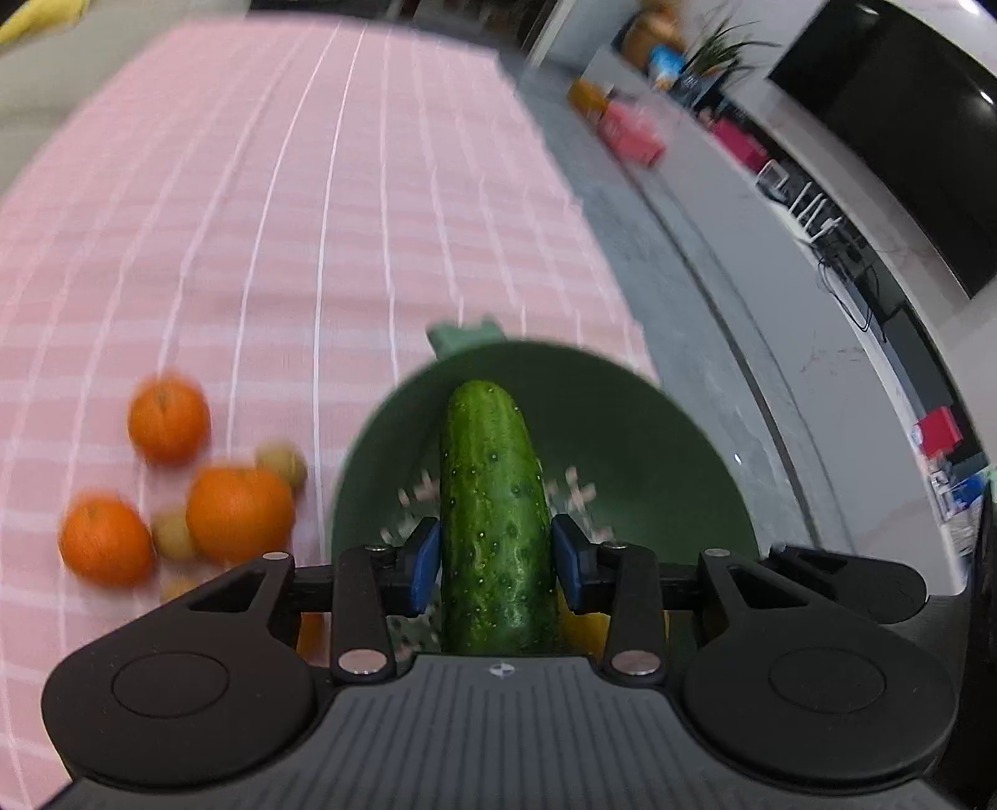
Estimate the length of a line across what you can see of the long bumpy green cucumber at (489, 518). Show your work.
Real size ~ 3.5 cm
Edge pixels: (440, 518), (551, 518)
Size in pixels = 551 - 440 = 111 px
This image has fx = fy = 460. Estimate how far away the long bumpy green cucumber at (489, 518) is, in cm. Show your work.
Depth = focal length * real size / size in pixels = 460 * 3.5 / 111 = 14.5 cm
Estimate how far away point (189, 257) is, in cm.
24.2
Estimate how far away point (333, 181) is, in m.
0.33
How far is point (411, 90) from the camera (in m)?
0.48
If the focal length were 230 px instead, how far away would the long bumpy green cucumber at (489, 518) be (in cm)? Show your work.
Depth = focal length * real size / size in pixels = 230 * 3.5 / 111 = 7.3 cm
